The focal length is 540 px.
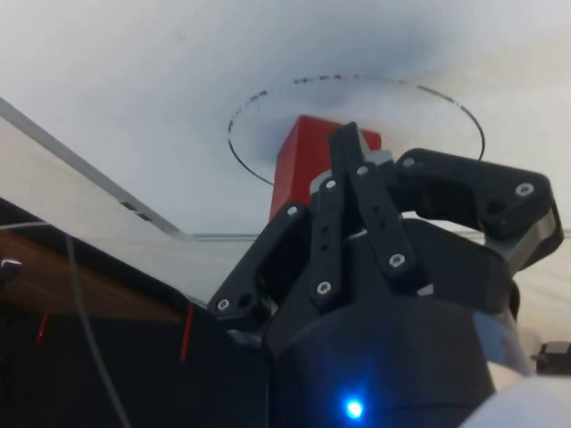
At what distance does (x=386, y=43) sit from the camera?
0.24 m

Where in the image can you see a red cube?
(302,164)

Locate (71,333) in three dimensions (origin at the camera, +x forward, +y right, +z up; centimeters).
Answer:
(128.7, -50.6, -25.8)

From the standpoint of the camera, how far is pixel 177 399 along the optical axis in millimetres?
1137

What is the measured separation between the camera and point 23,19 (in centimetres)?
25.5

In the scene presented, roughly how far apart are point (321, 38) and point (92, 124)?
17.0 centimetres

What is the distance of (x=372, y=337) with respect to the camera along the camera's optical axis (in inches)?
4.56

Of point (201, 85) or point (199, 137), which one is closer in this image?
point (201, 85)

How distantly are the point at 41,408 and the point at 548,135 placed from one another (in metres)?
1.29

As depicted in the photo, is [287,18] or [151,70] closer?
[287,18]

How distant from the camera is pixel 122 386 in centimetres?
119.1

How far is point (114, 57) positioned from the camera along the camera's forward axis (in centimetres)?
27.3

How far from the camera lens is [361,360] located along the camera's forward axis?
113mm

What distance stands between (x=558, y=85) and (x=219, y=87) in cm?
16.3

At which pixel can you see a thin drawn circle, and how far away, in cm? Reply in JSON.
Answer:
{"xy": [268, 88], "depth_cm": 27.9}

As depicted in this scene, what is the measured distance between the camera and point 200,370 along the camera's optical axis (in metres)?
1.14

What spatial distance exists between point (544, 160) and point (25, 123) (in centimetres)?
31.9

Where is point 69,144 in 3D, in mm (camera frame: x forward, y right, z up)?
(371, -148, 54)
